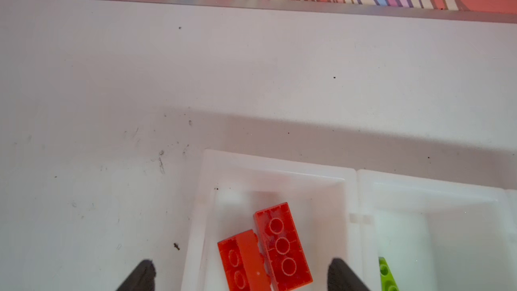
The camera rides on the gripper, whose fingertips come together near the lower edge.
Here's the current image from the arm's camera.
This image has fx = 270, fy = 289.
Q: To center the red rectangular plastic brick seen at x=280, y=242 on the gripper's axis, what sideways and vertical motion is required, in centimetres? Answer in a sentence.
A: To line the gripper up with the red rectangular plastic brick seen at x=280, y=242 in its own frame, it should move 3.6 cm right and 10.8 cm down.
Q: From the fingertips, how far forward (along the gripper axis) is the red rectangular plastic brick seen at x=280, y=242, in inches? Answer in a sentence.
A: The approach-axis offset between the TCP and the red rectangular plastic brick seen at x=280, y=242 is 4.2 in.
